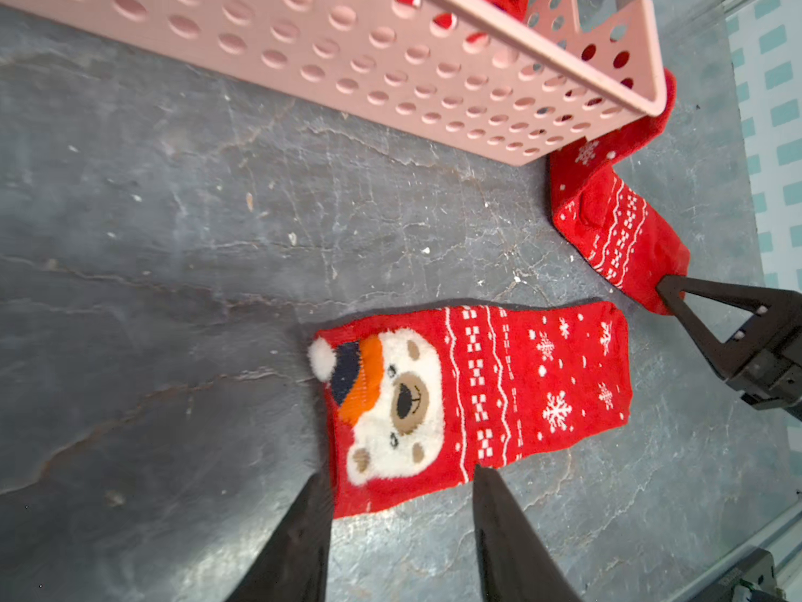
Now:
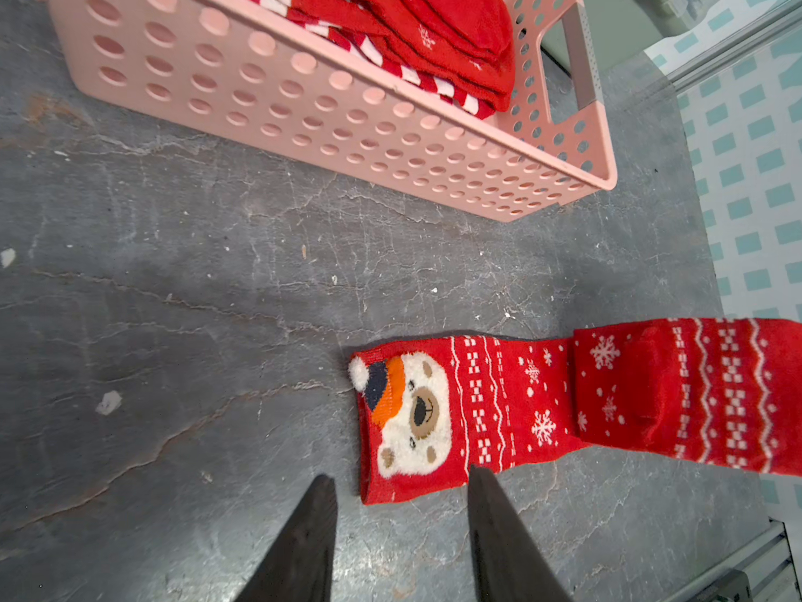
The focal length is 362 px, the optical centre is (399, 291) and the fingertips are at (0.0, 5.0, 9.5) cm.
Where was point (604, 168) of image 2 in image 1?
[650, 86]
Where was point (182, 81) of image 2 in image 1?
out of view
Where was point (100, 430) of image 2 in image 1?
out of view
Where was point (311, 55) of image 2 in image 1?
out of view
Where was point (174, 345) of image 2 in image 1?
[61, 329]
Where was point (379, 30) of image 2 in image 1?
out of view
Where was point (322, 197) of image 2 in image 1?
[275, 129]
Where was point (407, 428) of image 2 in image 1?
[388, 422]
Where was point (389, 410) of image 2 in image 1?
[363, 402]
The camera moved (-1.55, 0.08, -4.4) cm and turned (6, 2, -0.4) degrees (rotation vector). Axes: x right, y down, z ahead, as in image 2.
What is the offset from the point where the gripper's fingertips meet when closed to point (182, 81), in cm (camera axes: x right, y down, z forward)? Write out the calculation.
Match in image 1: out of view, so can't triangulate
Estimated depth ~ 14.2 cm
Right of the camera ~ -8.5 cm
Down from the camera ~ -7.7 cm
Offset = (right, down, depth) - fingertips = (-8.5, -7.7, 14.2) - (0.0, 5.0, 9.5) = (-8.5, -12.7, 4.7) cm
Would closing now pinch that exact spot? no
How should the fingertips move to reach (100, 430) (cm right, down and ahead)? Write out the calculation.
Match in image 1: out of view, so can't triangulate
Estimated depth ~ 13.3 cm
Right of the camera ~ -11.0 cm
Down from the camera ~ 4.8 cm
Offset = (right, down, depth) - fingertips = (-11.0, 4.8, 13.3) - (0.0, 5.0, 9.5) = (-11.0, -0.2, 3.8) cm
Would closing now pinch that exact spot? no
